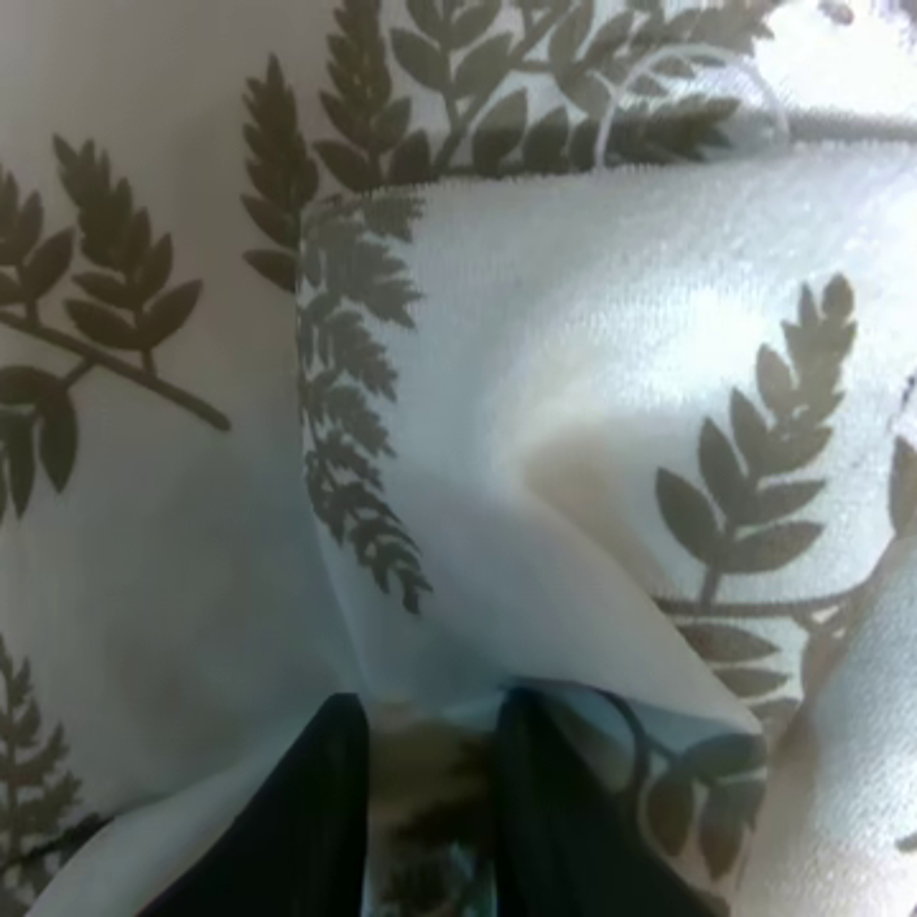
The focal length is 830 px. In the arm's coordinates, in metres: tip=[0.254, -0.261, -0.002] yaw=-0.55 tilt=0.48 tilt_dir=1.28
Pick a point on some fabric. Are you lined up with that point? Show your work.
Fabric: at (722, 475)
Spot straight below the gripper: (431, 758)
Error right in the image ≈ 0.030 m
Error up in the image ≈ 0.033 m
Image right, in the arm's axes = (cos(yaw), sin(yaw)) = (cos(-0.55), sin(-0.55)) = (0.853, -0.523)
Image up, in the arm's axes = (-sin(yaw), cos(yaw)) = (0.523, 0.853)
Move = error right · image right + error up · image up = 0.030 · (0.853, -0.523) + 0.033 · (0.523, 0.853) = (0.043, 0.012) m
Target = tip + move = (0.254, -0.261) + (0.043, 0.012) = (0.297, -0.249) m
Distance to move = √(0.043² + 0.012²) = 0.045 m
Lined up (within 0.02 m)? 0.045 ≥ 0.02, so no
